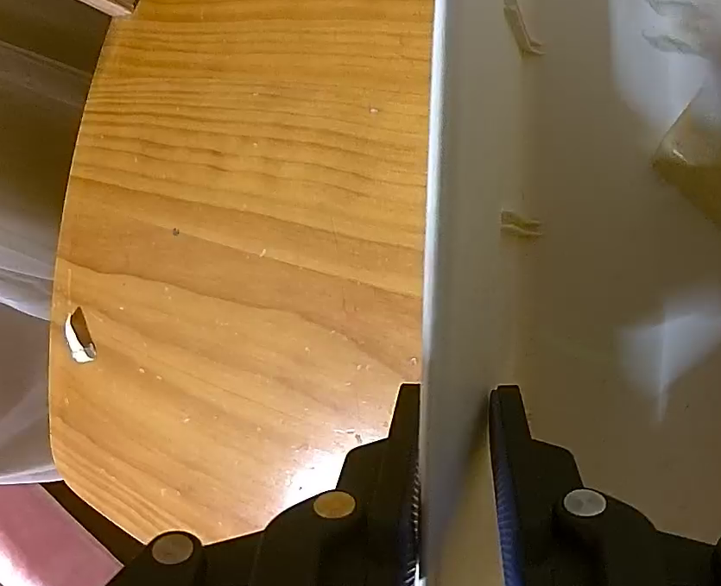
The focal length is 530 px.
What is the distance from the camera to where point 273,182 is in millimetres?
238

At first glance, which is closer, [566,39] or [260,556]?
[260,556]

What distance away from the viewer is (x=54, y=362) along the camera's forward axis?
1.047 feet

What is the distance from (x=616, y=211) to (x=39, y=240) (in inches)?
17.83

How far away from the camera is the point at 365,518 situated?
79 millimetres

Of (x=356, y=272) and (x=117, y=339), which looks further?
(x=117, y=339)

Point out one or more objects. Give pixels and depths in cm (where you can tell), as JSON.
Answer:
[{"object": "white plastic bin", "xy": [508, 173]}, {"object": "wooden table", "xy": [248, 120], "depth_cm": 24.3}]

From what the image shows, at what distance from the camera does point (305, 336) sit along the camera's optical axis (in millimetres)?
236

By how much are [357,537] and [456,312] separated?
4.8 centimetres

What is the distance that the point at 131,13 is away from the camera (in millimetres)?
275

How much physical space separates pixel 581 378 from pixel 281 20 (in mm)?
210

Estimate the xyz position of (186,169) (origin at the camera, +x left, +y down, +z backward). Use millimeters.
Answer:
(91, -61, -259)

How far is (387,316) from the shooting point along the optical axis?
0.220 metres

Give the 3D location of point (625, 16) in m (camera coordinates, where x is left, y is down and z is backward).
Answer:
(-0.091, -0.099, -0.154)

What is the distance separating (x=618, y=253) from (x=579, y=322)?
0.027 m

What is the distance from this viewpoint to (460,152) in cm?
10.4

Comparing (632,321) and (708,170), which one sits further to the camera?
(632,321)

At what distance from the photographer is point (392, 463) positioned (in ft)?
0.298
